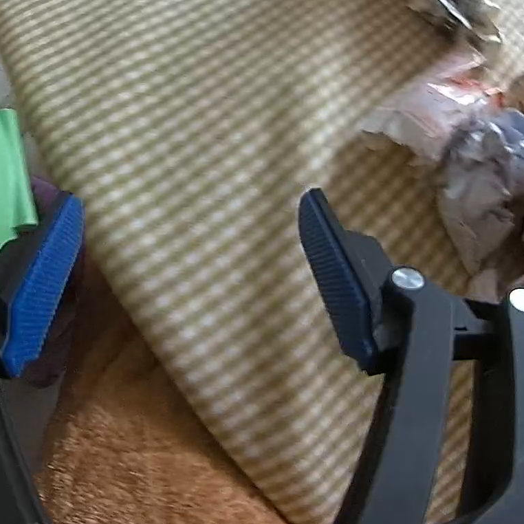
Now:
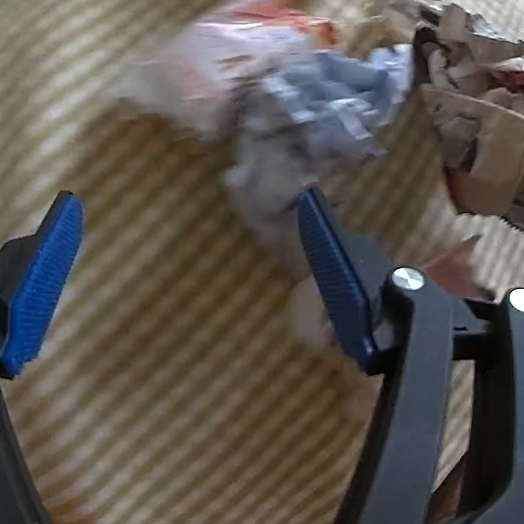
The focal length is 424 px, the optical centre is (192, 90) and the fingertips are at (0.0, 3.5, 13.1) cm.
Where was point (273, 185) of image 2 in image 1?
[479, 197]
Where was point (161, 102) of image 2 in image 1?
[406, 137]
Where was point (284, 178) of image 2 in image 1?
[488, 193]
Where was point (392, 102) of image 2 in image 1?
out of view
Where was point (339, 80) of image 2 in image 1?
[519, 129]
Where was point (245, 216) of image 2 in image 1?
[448, 223]
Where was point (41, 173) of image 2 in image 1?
[310, 183]
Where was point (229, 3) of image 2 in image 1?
[440, 71]
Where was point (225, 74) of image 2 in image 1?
[448, 121]
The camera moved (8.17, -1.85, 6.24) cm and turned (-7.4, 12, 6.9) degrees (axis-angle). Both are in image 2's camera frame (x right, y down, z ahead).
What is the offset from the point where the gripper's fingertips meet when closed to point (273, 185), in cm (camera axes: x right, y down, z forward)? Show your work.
Match in image 1: (479, 197)
Lens distortion: too large to triangulate
Depth by eye ≈ 14.2 cm
Right of the camera = (x − centre x) × depth ÷ focal length = (273 − 192) × 14.2 ÷ 424 = 2.7 cm
Down from the camera = (y − centre y) × depth ÷ focal length = (185 − 90) × 14.2 ÷ 424 = 3.2 cm
From the fingertips = (right, down, depth) − fingertips = (2.7, 3.2, 14.2) − (0.0, 3.5, 13.1) = (2.7, -0.3, 1.1) cm
Between the fingers? maybe
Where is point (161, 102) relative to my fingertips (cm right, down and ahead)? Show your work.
Match in image 1: (406, 137)
Lens distortion: too large to triangulate
Depth by eye ≈ 16.3 cm
Right of the camera = (x − centre x) × depth ÷ focal length = (161 − 192) × 16.3 ÷ 424 = -1.2 cm
Down from the camera = (y − centre y) × depth ÷ focal length = (102 − 90) × 16.3 ÷ 424 = 0.5 cm
From the fingertips = (right, down, depth) − fingertips = (-1.2, 0.5, 16.3) − (0.0, 3.5, 13.1) = (-1.2, -3.0, 3.2) cm
Between the fingers? no
